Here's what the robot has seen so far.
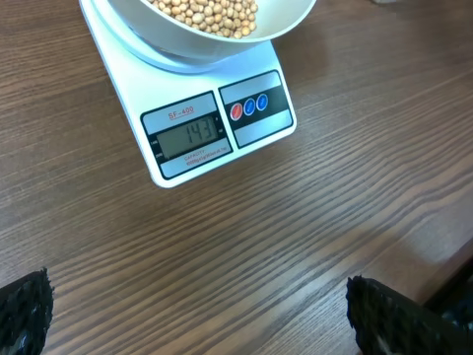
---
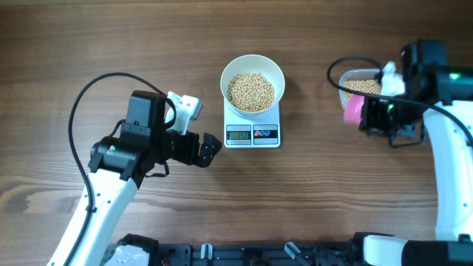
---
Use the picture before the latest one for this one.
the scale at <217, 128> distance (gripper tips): 0.192 meters
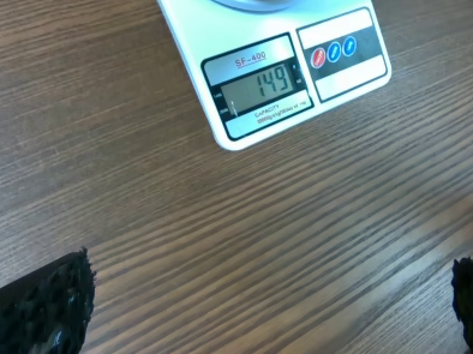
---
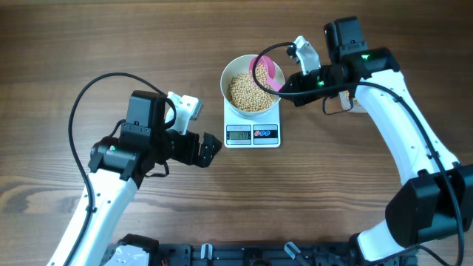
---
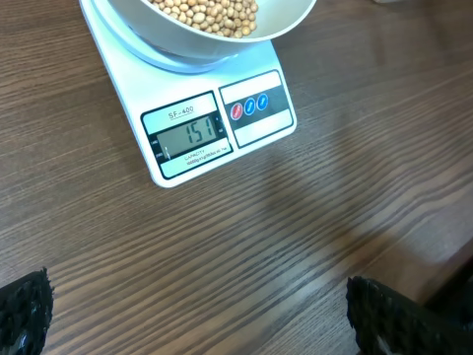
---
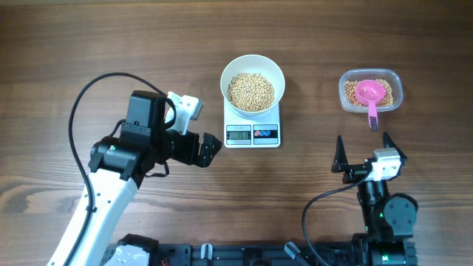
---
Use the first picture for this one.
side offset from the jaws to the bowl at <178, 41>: 0.018 meters to the left
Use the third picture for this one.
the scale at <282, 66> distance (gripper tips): 0.191 meters
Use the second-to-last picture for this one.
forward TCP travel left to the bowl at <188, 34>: 0.130 meters
